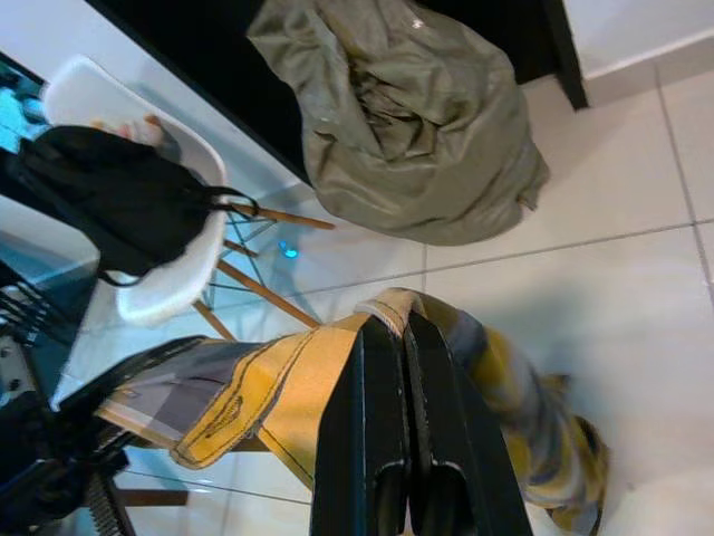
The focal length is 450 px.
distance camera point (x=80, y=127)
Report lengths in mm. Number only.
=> 886
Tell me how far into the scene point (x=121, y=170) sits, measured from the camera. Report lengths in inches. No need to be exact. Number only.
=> 37
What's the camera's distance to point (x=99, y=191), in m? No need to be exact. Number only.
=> 0.92
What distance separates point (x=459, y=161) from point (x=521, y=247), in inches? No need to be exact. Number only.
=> 11
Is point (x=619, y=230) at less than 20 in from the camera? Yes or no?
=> no
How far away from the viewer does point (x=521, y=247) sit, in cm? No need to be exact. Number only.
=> 99
